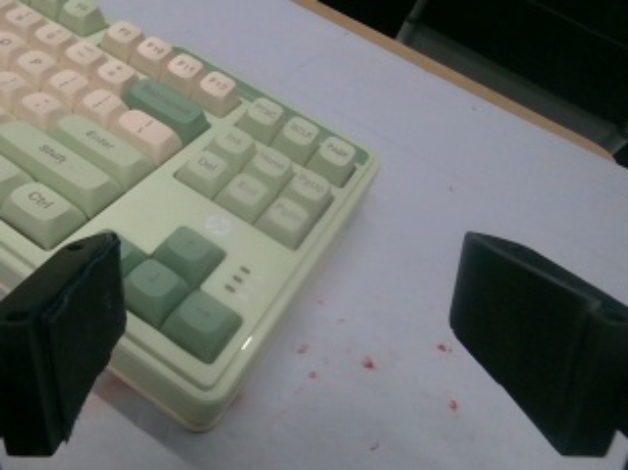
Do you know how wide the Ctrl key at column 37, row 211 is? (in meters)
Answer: 0.016 m
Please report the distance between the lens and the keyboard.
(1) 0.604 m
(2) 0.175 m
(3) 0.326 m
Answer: 2
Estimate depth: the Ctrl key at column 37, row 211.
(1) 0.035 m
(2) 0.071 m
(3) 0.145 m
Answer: 3
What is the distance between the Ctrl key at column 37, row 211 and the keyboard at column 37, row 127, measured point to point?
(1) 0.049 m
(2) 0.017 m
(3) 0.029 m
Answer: 1
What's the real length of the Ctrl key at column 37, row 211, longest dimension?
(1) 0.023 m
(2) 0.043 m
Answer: 1
